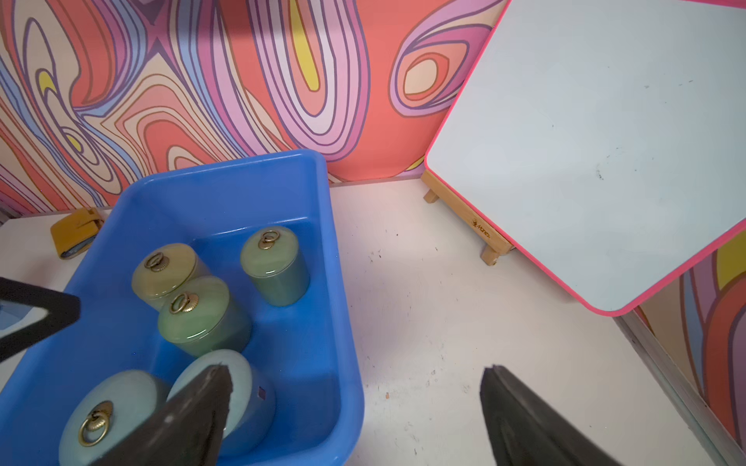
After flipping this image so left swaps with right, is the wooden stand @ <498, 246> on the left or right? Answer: Left.
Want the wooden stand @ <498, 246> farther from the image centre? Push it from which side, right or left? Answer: Left.
